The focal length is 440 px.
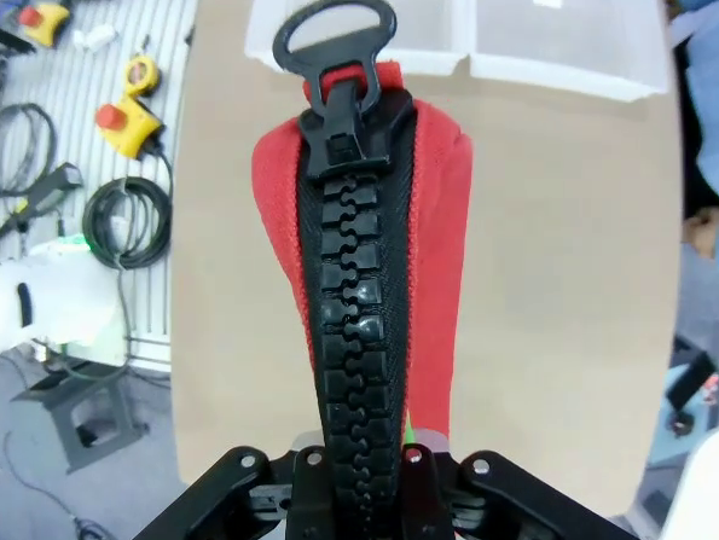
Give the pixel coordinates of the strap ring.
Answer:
[332, 29]

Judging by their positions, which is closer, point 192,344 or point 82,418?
point 192,344

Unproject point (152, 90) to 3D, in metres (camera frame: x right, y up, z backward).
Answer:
(-0.339, 0.296, -0.625)

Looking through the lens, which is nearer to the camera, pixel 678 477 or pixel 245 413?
pixel 245 413

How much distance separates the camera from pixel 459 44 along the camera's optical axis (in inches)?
14.99

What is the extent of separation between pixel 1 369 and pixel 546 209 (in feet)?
7.648

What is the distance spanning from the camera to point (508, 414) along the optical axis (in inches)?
17.67

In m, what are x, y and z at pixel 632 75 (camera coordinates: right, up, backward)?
(0.305, 0.223, -0.394)

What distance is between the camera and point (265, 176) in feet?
0.386

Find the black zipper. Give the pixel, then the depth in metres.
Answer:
[353,313], 0.093 metres

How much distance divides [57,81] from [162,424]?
1276 mm

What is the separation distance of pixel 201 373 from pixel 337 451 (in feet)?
1.451

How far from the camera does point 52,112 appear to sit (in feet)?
2.130

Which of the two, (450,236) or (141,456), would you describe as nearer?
(450,236)

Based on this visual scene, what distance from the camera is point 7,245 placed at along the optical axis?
666 mm

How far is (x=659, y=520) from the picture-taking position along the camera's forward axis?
1.177m

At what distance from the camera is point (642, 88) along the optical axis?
1.135 feet

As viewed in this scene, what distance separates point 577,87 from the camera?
405 millimetres

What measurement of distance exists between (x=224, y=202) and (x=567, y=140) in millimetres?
384
